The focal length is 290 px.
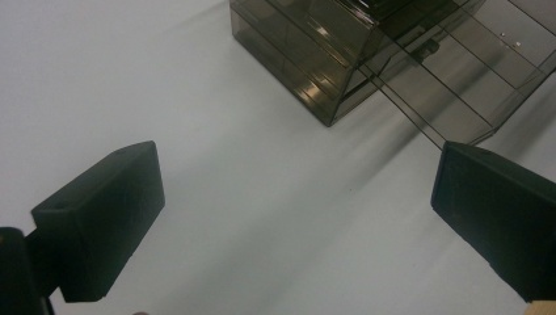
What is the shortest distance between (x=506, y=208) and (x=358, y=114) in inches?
7.46

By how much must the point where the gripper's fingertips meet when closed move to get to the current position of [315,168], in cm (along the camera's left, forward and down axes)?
(-1.9, 11.3, 0.7)

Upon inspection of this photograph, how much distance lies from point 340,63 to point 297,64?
0.046 metres

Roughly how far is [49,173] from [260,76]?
0.593 ft

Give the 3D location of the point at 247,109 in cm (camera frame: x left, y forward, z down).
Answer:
(2.6, 24.3, -4.1)

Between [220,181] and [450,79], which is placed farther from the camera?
[450,79]

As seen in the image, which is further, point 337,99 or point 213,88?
point 213,88

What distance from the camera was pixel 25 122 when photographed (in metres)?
0.220

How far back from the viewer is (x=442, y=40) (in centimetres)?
30.0

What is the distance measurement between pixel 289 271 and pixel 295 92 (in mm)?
143

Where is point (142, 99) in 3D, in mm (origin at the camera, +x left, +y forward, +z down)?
(114, 238, -49)

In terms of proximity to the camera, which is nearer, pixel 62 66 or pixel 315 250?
pixel 315 250

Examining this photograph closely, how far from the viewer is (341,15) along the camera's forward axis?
167mm

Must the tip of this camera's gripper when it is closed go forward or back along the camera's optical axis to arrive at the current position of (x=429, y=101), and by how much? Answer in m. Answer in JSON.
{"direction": "forward", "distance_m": 0.052}

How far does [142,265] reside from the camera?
184mm

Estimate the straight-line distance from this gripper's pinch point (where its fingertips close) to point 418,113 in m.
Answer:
0.099

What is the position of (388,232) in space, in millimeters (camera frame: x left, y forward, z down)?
(-81, 208, 55)

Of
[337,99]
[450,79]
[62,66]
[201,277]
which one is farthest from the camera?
[450,79]

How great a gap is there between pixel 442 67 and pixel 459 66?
2.0cm

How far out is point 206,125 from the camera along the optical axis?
0.764 feet

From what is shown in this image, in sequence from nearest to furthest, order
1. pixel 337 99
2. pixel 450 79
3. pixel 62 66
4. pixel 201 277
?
1. pixel 201 277
2. pixel 337 99
3. pixel 62 66
4. pixel 450 79

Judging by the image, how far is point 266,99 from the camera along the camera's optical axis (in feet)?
0.818

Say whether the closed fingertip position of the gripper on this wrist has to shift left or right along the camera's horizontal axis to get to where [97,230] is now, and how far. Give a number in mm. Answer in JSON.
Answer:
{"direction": "left", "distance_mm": 49}

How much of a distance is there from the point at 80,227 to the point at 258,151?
17.2 cm

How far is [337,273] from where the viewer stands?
19.2 cm

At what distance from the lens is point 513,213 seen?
2.67 inches

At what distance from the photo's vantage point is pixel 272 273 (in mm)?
189
